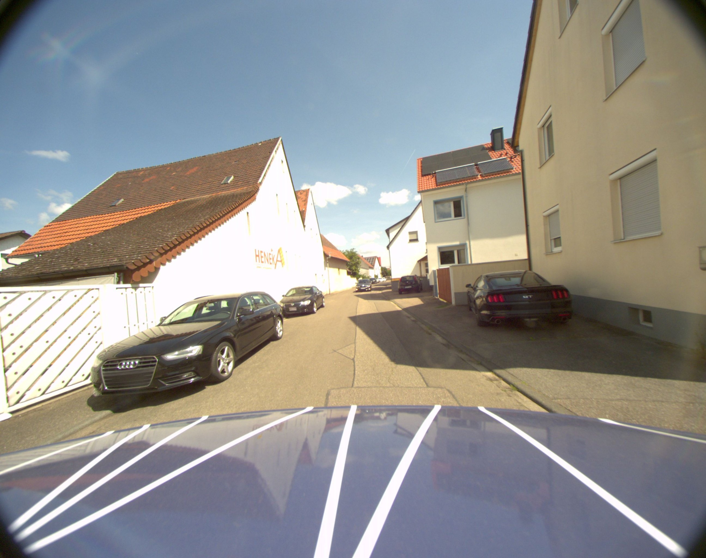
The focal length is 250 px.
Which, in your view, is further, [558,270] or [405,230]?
[405,230]

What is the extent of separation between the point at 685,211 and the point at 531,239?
6.16 m

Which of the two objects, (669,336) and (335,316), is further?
(335,316)

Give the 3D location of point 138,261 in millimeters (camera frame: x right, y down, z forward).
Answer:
(-4652, -440, 5332)

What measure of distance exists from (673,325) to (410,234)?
81.1 feet

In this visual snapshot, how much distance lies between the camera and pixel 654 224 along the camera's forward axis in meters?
4.25

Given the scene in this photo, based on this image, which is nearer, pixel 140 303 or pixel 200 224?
pixel 140 303

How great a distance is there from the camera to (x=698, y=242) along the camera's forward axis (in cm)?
343

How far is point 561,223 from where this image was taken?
7.09 meters

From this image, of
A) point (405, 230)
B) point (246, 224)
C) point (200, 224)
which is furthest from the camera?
point (405, 230)

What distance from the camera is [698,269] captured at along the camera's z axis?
11.4 feet

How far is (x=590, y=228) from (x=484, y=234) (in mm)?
8969

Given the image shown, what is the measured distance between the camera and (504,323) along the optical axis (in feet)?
17.8

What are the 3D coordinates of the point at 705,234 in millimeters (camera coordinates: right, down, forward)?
(4700, -634, 3321)

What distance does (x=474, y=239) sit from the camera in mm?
14544

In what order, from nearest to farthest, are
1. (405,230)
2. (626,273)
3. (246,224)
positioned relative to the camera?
(626,273) < (246,224) < (405,230)

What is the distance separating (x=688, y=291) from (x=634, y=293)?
1.09 meters

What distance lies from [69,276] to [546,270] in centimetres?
1288

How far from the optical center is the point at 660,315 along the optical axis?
4.13m

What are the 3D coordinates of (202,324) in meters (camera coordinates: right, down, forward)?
(-3.61, 1.00, 5.89)

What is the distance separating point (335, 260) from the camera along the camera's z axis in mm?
34413

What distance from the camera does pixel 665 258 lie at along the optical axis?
3.94m

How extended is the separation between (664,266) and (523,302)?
2021mm
